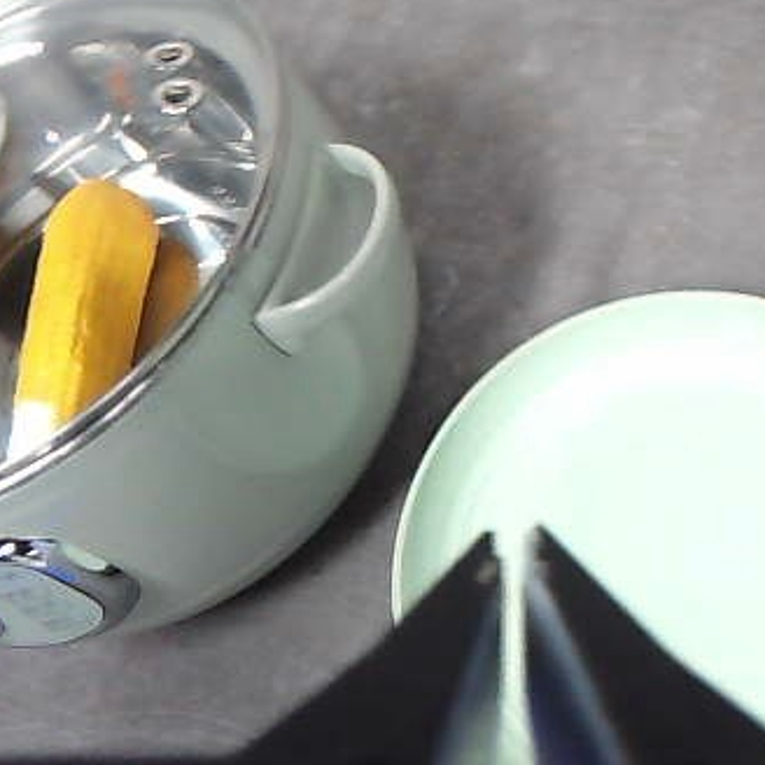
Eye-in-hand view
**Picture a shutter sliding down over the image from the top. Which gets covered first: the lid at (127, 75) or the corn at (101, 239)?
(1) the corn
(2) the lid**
2

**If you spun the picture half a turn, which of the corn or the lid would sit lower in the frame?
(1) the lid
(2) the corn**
1

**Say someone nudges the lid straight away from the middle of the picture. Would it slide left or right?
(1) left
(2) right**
1

